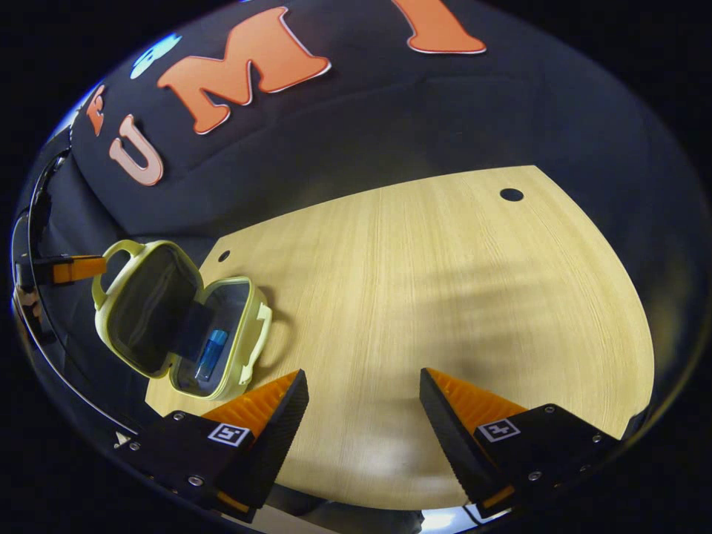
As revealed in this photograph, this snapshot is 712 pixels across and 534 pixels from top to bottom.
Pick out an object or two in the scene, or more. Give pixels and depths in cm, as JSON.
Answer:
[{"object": "light wooden table", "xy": [444, 296], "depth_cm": 34.1}, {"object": "pale yellow-green suitcase", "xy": [229, 374], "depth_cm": 29.8}]

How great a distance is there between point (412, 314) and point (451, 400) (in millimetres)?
249

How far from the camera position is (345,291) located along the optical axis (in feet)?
1.385

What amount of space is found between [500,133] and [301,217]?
1.955ft

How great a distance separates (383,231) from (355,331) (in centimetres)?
24.5

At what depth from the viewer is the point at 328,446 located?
0.782ft

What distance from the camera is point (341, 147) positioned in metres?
0.480

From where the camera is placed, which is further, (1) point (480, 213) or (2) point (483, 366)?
(1) point (480, 213)

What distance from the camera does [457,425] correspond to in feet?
0.240

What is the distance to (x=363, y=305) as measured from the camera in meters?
0.387

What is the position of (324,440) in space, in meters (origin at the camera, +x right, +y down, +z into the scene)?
(-0.045, 0.276, 0.246)

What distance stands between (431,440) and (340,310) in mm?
276

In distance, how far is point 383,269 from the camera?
424 millimetres

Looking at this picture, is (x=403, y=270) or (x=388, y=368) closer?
(x=388, y=368)

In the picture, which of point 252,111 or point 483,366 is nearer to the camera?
point 483,366

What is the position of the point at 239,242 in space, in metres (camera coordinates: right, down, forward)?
(-0.398, -0.099, 0.746)

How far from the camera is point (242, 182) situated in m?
0.570

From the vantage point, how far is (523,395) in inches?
7.68
